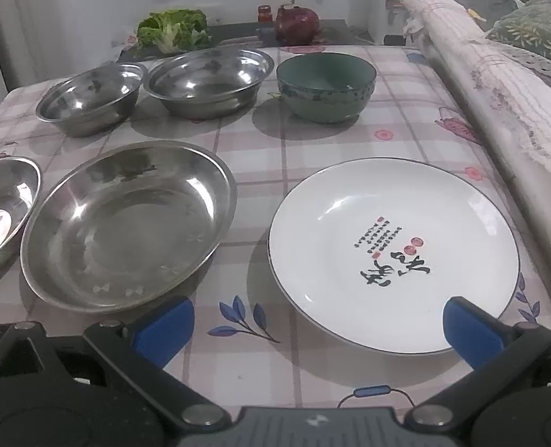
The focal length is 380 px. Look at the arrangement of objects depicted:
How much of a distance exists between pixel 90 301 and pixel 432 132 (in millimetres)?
385

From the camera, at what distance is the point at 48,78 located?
1.75 m

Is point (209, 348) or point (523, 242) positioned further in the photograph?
point (523, 242)

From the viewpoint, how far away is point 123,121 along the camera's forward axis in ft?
1.58

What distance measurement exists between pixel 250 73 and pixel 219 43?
410 millimetres

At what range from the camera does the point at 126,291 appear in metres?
0.29

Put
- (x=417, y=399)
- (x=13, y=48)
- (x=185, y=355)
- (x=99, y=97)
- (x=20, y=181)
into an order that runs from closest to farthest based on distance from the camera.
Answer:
(x=417, y=399) → (x=185, y=355) → (x=20, y=181) → (x=99, y=97) → (x=13, y=48)

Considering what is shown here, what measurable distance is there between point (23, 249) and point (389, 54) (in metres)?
0.58

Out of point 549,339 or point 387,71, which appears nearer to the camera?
point 549,339

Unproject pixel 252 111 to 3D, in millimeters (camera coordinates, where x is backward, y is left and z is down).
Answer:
(-470, 29, -135)

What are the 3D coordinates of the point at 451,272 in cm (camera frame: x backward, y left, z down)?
(-26.5, -12.6, 3.6)

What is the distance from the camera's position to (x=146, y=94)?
0.53 metres

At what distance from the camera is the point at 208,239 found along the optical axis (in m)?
0.31

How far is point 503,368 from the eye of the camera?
66 millimetres

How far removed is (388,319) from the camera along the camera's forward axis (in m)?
0.24

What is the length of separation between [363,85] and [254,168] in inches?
5.54

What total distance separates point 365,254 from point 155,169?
0.708 feet

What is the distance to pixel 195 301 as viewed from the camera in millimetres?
279

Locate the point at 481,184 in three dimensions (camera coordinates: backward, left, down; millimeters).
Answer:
(-355, -203, -39)

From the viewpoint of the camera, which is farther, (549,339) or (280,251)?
(280,251)

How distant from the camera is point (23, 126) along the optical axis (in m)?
0.52

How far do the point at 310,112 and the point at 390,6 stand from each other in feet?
5.59

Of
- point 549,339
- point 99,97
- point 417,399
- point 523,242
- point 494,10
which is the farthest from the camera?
point 494,10
